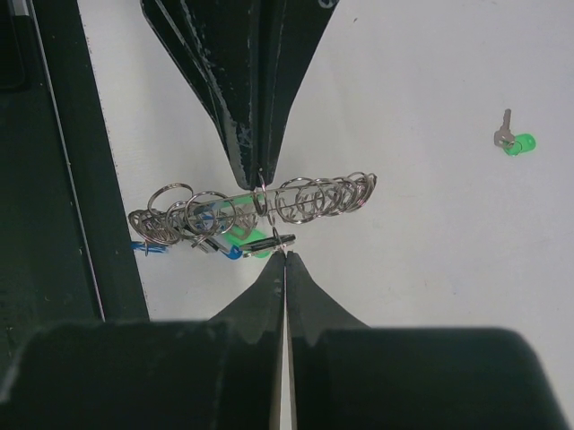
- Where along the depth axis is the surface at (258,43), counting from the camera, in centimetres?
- Approx. 9.7 centimeters
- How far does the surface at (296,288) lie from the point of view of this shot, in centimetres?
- Approx. 10.2 centimeters
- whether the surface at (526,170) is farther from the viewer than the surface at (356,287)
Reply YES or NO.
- YES
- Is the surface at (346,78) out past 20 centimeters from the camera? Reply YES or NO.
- YES
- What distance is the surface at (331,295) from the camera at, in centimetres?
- Approx. 33.6 centimeters
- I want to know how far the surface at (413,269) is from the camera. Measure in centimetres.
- Approx. 36.3 centimeters
